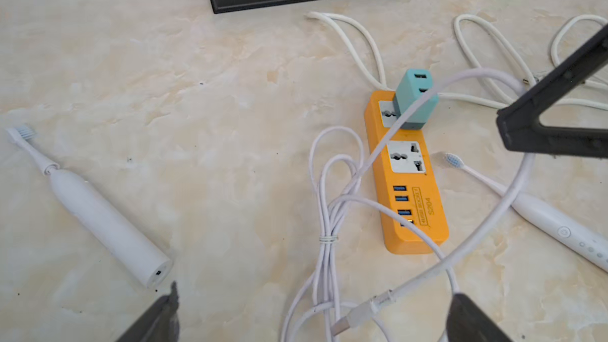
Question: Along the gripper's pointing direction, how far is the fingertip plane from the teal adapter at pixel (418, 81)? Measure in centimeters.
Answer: around 24.6 cm

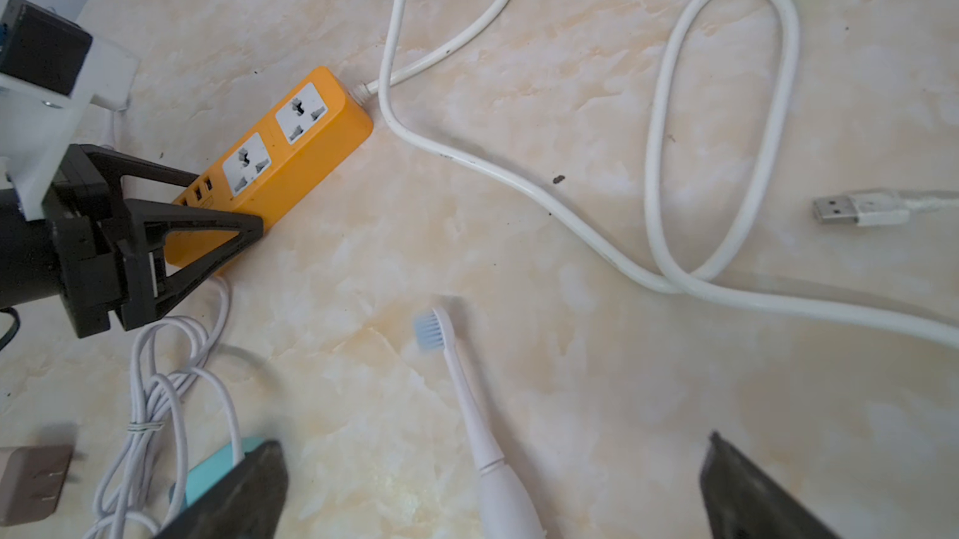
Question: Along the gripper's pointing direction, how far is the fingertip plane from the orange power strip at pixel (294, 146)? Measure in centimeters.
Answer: around 20.6 cm

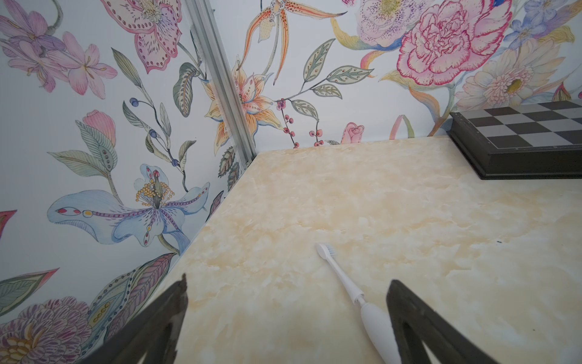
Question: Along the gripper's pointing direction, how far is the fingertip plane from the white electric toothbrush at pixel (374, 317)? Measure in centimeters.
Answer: around 3.7 cm

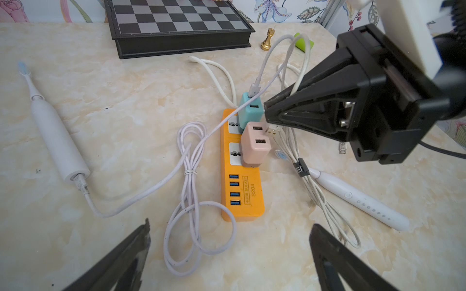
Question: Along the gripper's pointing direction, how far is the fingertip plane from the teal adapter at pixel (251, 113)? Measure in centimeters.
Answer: around 14.2 cm

